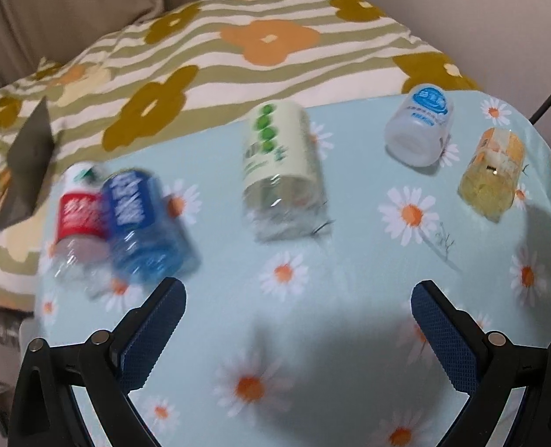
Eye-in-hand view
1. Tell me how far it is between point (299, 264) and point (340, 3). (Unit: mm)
Looks like 992 millimetres.
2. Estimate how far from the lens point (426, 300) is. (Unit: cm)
About 9.3 centimetres from the camera.
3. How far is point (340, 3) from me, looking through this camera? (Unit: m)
Depth: 0.718 metres.
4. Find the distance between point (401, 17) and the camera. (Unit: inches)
I'd say 30.4 inches.
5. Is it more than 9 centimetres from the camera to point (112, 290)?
yes
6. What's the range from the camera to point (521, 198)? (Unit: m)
Looks like 0.217 metres.
